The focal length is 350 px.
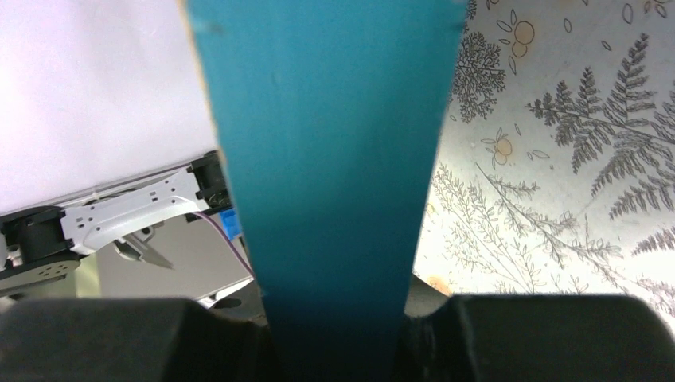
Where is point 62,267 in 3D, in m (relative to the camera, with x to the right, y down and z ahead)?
(-0.403, 0.104, 0.492)

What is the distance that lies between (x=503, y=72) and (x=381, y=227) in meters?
0.169

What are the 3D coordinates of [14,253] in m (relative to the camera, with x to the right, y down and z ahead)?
(-0.444, 0.080, 0.464)

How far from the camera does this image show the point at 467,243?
0.253m

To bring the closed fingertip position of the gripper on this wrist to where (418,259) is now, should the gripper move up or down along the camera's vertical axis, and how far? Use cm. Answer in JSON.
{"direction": "down", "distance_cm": 4.2}

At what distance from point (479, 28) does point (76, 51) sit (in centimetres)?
71.1

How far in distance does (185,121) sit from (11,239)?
0.437 metres

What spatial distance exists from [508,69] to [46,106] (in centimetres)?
80.8

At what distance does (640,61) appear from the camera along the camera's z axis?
0.422 ft

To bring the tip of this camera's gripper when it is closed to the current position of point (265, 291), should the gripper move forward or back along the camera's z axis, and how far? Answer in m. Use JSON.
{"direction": "back", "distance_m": 0.095}

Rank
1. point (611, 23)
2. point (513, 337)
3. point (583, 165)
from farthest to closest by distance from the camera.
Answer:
1. point (583, 165)
2. point (611, 23)
3. point (513, 337)

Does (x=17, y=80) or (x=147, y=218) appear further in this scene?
(x=17, y=80)

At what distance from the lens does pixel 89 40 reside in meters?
0.606

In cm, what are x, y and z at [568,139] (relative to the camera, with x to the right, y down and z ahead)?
(10.8, -2.6, 16.2)

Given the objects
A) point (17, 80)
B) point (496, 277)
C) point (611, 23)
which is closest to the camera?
point (611, 23)

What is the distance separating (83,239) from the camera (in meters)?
0.494

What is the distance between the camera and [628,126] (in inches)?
5.46

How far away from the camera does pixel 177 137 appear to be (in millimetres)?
850

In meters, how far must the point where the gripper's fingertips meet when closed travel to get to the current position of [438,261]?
0.171

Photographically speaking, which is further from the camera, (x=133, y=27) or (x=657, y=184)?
(x=133, y=27)

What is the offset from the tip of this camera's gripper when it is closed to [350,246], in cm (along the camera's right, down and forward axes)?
(0.2, -1.1, -9.9)

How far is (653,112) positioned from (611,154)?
2.2 centimetres

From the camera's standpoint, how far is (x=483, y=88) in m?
0.195

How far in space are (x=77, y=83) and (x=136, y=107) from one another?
11.3cm

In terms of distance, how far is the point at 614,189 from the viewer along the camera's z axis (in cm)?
15.1

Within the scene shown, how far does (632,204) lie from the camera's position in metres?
0.147

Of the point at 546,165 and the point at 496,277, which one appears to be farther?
the point at 496,277
